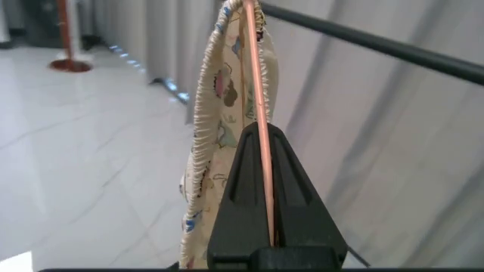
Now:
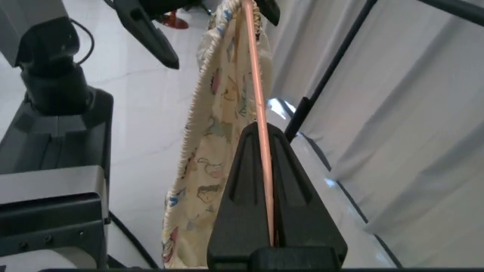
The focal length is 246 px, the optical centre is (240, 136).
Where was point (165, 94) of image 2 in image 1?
[79, 145]
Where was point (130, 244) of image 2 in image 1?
out of view
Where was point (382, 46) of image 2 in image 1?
[283, 53]
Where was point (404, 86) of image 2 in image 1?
[310, 85]
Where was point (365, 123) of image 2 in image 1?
[288, 125]
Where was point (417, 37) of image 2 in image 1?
[307, 40]
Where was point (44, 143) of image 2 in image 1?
out of view
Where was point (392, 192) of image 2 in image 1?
[328, 182]
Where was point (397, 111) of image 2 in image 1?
[311, 108]
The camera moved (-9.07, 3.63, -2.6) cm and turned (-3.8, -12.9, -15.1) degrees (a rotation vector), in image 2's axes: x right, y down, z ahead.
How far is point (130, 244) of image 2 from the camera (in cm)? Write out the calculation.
Same point in image 1: out of view, so can't triangulate
Depth by eye ~ 99.6 cm
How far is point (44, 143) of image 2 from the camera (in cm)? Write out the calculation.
Same point in image 1: out of view, so can't triangulate
Depth by eye ~ 38.7 cm
